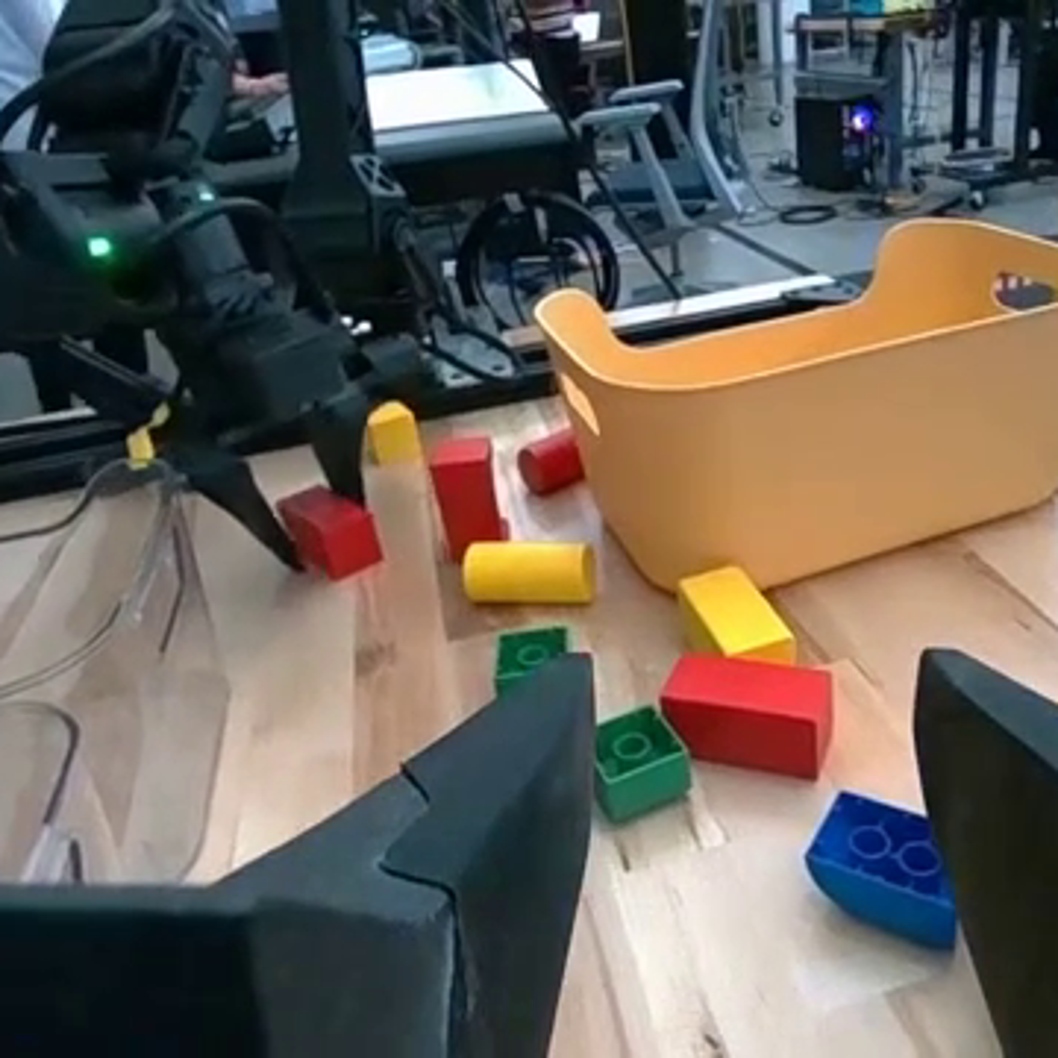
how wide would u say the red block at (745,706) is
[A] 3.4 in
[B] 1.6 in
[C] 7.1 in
[B]
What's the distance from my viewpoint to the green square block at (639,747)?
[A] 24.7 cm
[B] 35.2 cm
[B]
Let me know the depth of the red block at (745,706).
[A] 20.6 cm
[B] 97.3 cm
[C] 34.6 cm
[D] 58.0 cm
[C]
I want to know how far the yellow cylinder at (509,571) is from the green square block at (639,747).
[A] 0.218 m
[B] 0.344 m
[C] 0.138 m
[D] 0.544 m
[C]
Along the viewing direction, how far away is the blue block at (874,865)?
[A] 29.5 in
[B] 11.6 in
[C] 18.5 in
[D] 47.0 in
[B]
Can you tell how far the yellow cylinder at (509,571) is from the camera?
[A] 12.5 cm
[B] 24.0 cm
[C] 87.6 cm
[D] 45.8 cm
[D]
